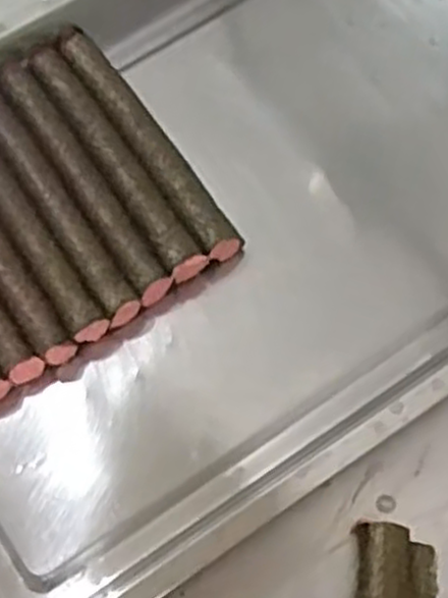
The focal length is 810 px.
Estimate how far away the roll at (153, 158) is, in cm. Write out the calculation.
Edges: (70, 33), (232, 258)
True span ≈ 19.5 cm
Apparent span = √((232 - 70)² + (258 - 33)²) = 277 px
Distance = focal length × true span / apparent span = 810 × 19.5 / 277 = 57.0 cm
